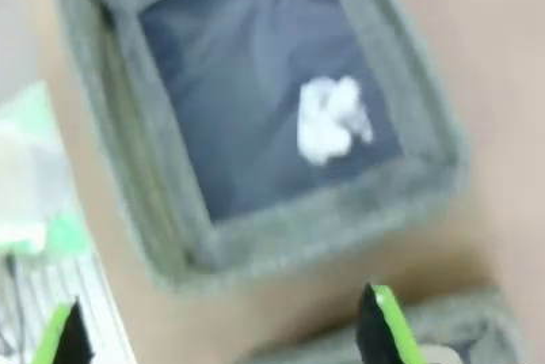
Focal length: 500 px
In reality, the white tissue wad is 5cm wide.
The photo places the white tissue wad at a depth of 34cm.
